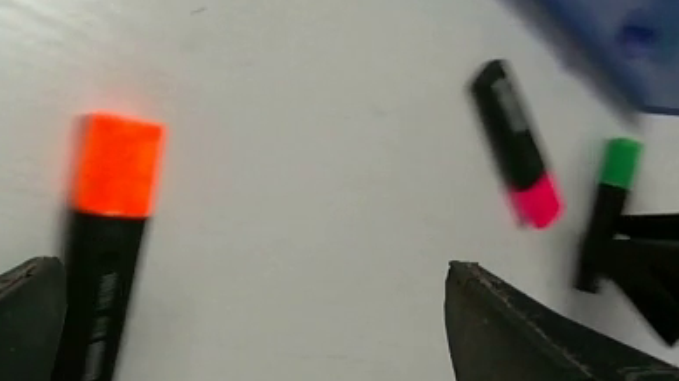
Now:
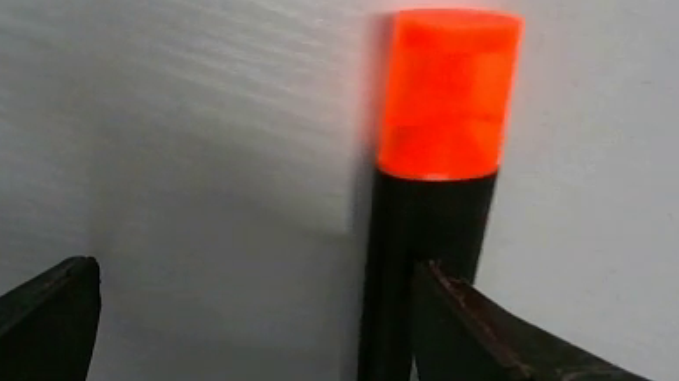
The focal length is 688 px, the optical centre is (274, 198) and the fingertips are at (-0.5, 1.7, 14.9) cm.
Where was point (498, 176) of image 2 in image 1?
[155, 221]
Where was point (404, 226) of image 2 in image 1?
[95, 247]
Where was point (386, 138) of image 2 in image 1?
[83, 188]
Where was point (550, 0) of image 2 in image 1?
[178, 114]
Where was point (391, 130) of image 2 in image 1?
[87, 182]
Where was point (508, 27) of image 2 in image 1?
[156, 128]
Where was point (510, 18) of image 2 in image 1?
[156, 124]
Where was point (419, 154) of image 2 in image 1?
[104, 198]
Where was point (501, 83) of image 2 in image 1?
[153, 160]
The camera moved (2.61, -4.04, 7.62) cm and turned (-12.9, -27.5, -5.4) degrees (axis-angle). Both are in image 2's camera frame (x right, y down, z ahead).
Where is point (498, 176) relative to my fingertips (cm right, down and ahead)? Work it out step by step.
In image 1: (155, 221)
Lens distortion: small
With the camera's turn undone = (155, 221) rotated by (12.9, 27.5, 5.4) degrees = (501, 64)
Disparity in y = 64 - 176 = -112 px
Pixels from centre = 64 - 198 = -134 px
Depth = (focal length * move down - pixels from centre * move ahead) / disparity = (688 * (-4.04) - (-134) * 7.62) / (-112) = (-2779.52 - (-1021.08)) / (-112) = -1758.44 / (-112) = 15.7 cm
Right of the camera = (x - centre x) * depth / focal length = (498 - 274) * 15.7 / 688 = 5.1 cm
Down from the camera = (y - centre y) * depth / focal length = (176 - 198) * 15.7 / 688 = -0.5 cm
From the fingertips = (right, down, depth) - fingertips = (5.1, -0.5, 15.7) - (-0.5, 1.7, 14.9) = (5.6, -2.2, 0.8) cm
If I closed now, would that point be between the fingertips? no
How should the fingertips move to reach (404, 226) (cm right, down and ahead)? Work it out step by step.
In image 1: (95, 247)
Lens distortion: small
With the camera's turn undone = (95, 247) rotated by (12.9, 27.5, 5.4) degrees = (436, 87)
Disparity in y = 87 - 226 = -139 px
Pixels from centre = 87 - 198 = -111 px
Depth = (focal length * move down - pixels from centre * move ahead) / disparity = (688 * (-4.04) - (-111) * 7.62) / (-139) = (-2779.52 - (-845.82)) / (-139) = -1933.7 / (-139) = 13.9 cm
Right of the camera = (x - centre x) * depth / focal length = (404 - 274) * 13.9 / 688 = 2.6 cm
Down from the camera = (y - centre y) * depth / focal length = (226 - 198) * 13.9 / 688 = 0.6 cm
From the fingertips = (right, down, depth) - fingertips = (2.6, 0.6, 13.9) - (-0.5, 1.7, 14.9) = (3.1, -1.1, -1.0) cm
If I closed now, would that point be between the fingertips? maybe
